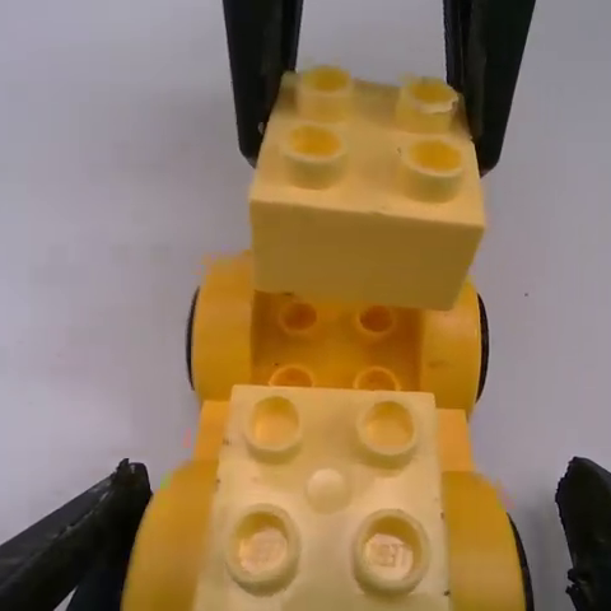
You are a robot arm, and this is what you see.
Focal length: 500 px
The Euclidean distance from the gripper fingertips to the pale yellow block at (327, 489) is 26 millimetres.
